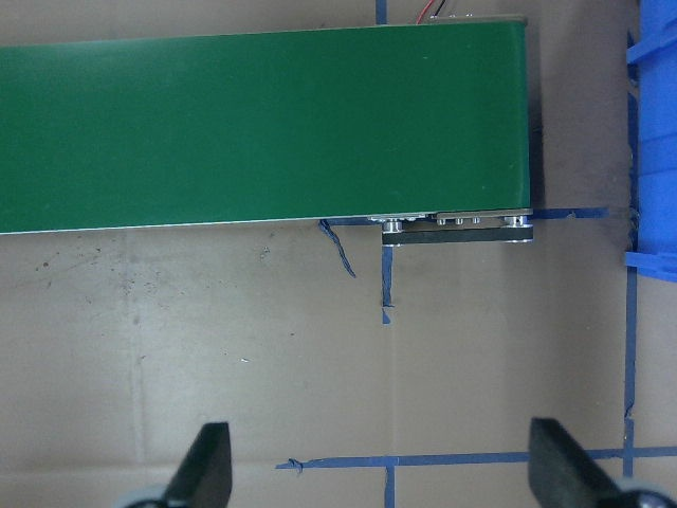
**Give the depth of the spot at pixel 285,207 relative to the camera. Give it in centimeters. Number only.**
40

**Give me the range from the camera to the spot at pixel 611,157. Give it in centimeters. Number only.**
47

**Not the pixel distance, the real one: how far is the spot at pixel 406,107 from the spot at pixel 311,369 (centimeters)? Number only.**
26

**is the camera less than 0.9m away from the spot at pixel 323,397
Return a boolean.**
true

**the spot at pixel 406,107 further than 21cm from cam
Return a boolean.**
true

